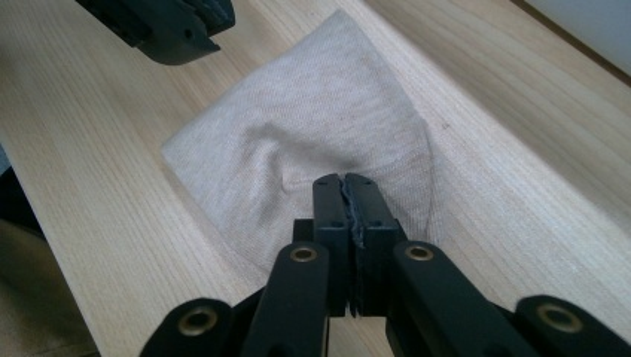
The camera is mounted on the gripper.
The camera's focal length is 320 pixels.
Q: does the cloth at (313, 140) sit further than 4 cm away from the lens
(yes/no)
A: yes
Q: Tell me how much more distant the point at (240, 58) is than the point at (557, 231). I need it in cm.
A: 3.6 cm
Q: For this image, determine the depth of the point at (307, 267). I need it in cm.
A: 5.5 cm
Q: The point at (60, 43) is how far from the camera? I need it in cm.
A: 16.5 cm
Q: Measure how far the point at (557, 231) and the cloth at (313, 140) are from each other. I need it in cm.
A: 9.2 cm
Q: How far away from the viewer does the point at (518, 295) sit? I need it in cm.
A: 10.9 cm
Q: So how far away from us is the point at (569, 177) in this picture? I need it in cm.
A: 11.7 cm
